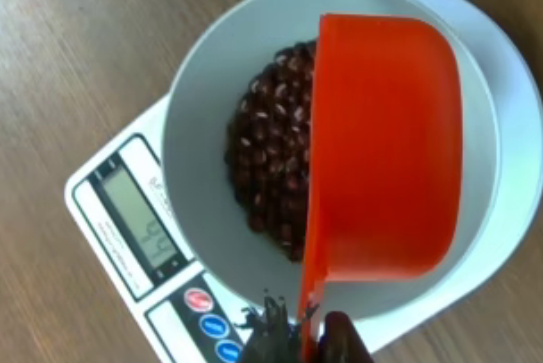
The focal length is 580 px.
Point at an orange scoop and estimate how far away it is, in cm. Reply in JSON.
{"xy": [384, 183], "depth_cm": 9.7}
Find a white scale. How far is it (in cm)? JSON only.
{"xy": [183, 306], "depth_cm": 28.4}
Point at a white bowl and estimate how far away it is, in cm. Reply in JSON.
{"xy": [270, 22], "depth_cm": 22.4}
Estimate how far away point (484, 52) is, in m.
0.233
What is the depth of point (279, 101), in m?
0.242
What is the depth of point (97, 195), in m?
0.296
